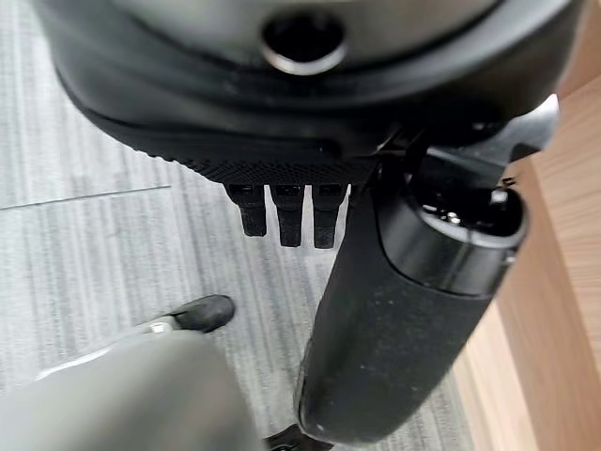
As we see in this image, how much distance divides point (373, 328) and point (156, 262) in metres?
0.590

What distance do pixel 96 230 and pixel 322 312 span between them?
2.046 ft

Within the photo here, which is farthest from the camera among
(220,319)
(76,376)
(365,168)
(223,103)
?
(220,319)

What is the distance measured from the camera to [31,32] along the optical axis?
0.585 meters

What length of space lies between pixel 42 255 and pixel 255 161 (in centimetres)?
66.8

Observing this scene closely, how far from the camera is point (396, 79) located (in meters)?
0.046

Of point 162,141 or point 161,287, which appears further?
point 161,287

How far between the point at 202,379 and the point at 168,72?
0.170m

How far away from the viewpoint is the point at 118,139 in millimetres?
59

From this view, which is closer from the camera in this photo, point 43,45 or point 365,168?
point 365,168

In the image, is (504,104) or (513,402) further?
(513,402)

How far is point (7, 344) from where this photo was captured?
0.490 meters

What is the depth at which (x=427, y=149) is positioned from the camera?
0.182 feet

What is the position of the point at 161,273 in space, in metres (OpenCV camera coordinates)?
(-0.299, 0.072, 0.560)

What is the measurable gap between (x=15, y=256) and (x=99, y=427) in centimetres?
60.3

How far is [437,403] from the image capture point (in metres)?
0.637

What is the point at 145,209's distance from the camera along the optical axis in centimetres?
57.2

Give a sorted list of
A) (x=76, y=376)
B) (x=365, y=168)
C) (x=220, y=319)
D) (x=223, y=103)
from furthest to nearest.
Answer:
(x=220, y=319) → (x=76, y=376) → (x=365, y=168) → (x=223, y=103)

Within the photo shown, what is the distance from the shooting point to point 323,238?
0.182 meters

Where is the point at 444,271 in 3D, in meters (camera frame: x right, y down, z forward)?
(0.026, 0.007, 0.058)

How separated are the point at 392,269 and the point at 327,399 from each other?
0.180ft

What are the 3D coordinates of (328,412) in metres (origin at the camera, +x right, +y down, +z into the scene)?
(0.005, 0.057, 0.093)

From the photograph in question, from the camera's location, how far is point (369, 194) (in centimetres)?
6.5
